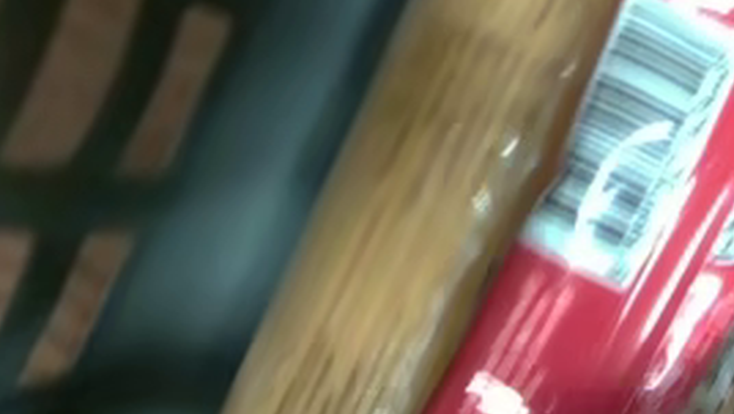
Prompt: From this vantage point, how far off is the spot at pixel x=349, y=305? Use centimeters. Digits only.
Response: 12.1

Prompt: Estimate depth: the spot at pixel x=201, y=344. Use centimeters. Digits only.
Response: 15.2

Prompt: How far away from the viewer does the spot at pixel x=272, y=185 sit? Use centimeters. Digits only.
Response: 14.4

